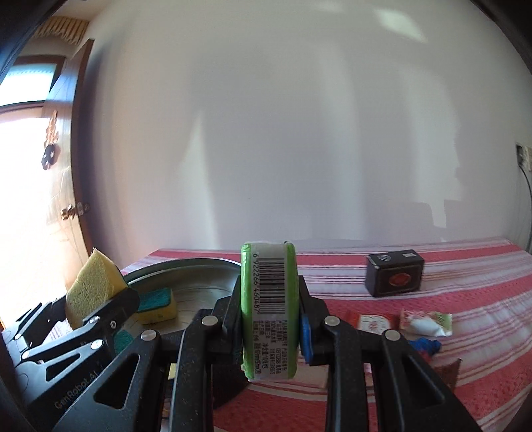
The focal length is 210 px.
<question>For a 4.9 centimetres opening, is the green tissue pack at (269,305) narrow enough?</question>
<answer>Yep.</answer>
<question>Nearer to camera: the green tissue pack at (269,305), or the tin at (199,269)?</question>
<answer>The green tissue pack.</answer>
